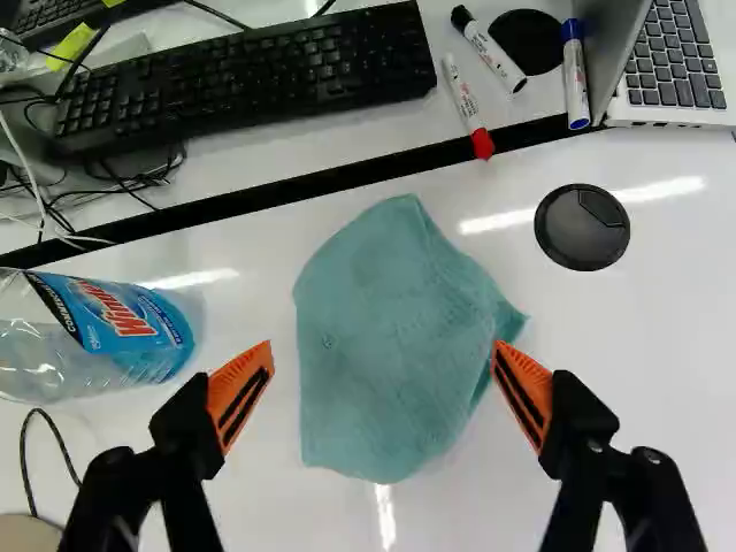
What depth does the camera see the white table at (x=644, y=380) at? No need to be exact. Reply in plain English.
That's 25 centimetres.
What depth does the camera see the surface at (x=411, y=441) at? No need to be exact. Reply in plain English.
That's 23 centimetres.
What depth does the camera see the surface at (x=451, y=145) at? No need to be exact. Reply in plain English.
That's 30 centimetres.
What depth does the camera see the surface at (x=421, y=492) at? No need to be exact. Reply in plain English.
That's 25 centimetres.
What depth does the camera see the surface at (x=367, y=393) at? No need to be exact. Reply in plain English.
That's 23 centimetres.
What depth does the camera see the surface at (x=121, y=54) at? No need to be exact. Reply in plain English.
That's 34 centimetres.
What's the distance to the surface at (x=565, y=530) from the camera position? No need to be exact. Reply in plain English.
About 8 centimetres.
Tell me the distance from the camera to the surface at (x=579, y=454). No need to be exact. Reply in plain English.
The depth is 10 centimetres.
